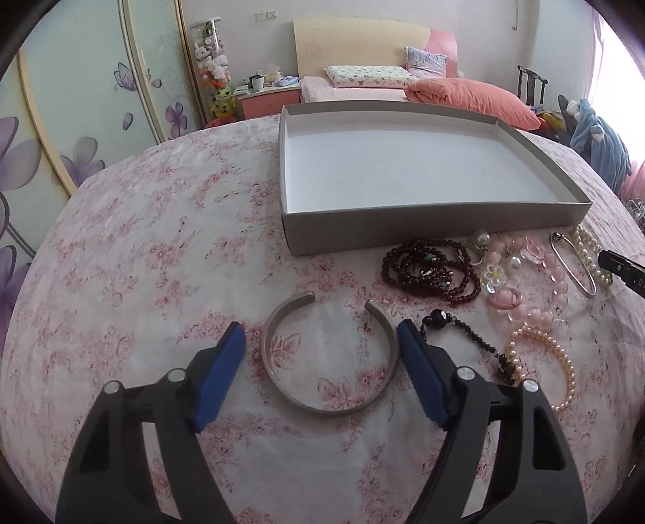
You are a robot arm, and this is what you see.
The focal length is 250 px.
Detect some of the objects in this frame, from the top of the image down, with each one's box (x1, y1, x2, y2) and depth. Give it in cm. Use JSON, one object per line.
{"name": "white patterned pillow", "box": [325, 66, 417, 89], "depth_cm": 133.1}
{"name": "red pillow", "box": [405, 78, 540, 131], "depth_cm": 82.1}
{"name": "pink nightstand", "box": [237, 84, 301, 120], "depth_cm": 150.7}
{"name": "white gray box", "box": [279, 100, 592, 255], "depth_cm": 20.2}
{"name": "pink bead bracelet", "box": [482, 235, 568, 331], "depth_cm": 13.9}
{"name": "dark red bead bracelet", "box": [381, 239, 481, 306], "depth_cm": 14.1}
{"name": "black bead bracelet", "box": [420, 309, 515, 385], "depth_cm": 11.8}

